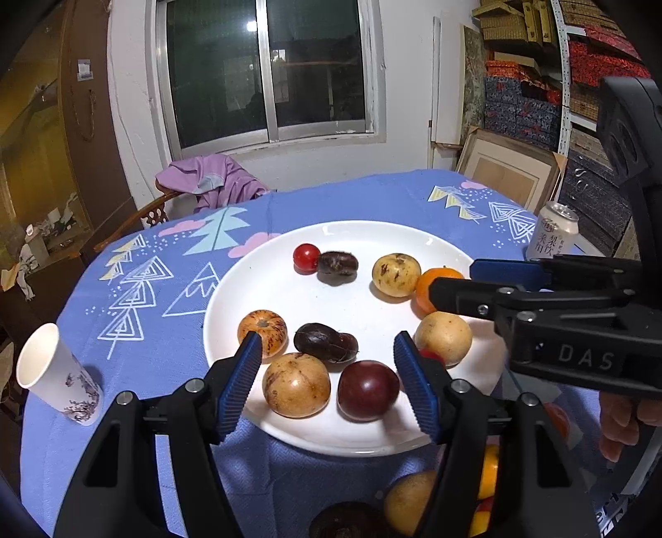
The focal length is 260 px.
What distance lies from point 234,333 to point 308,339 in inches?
2.97

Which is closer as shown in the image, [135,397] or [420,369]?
[135,397]

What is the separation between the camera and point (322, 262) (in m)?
0.249

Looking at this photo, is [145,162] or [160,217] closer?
[160,217]

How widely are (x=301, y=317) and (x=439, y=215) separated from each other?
0.936ft

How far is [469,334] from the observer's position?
0.164 m

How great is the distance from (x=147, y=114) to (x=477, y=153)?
5.668ft

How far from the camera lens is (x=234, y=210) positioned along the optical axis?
42.5 cm

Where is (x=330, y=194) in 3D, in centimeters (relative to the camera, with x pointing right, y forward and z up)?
(0.6, 44.4, 14.1)

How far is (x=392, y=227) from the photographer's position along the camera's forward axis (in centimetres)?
29.1

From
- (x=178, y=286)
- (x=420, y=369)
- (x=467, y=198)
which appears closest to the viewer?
(x=420, y=369)

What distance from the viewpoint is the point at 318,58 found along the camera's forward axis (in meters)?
0.977

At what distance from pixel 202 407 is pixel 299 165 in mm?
1280

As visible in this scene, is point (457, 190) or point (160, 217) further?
point (160, 217)

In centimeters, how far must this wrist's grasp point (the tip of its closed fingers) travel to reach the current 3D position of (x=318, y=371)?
3.0

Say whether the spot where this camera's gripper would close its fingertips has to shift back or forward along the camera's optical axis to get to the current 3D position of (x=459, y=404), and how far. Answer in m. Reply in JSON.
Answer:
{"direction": "back", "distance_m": 0.065}

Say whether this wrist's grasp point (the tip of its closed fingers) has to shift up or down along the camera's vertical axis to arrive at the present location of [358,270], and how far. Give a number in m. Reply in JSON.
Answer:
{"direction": "up", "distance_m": 0.038}

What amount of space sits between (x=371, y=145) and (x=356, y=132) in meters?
0.134

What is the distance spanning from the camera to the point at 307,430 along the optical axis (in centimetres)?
12.9

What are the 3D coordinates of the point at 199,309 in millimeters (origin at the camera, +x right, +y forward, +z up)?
(-138, 249, -39)

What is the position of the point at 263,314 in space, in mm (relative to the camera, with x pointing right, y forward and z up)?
(-48, 189, -32)

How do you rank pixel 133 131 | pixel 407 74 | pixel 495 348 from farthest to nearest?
pixel 407 74 > pixel 133 131 > pixel 495 348

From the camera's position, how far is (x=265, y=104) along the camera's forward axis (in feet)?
3.463

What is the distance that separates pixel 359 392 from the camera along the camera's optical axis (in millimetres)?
133

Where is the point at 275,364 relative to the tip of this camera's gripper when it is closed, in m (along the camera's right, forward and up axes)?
(-0.032, 0.017, -0.021)

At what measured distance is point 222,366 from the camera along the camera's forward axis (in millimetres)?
88

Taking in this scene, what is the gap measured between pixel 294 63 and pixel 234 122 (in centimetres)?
44.8
